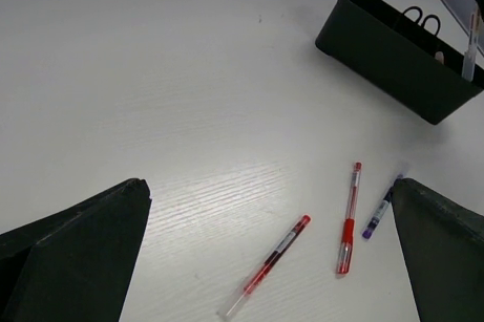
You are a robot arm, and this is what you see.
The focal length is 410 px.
- How far the fingers are from the red pen seen at 238,298, in millimetres?
- 278mm
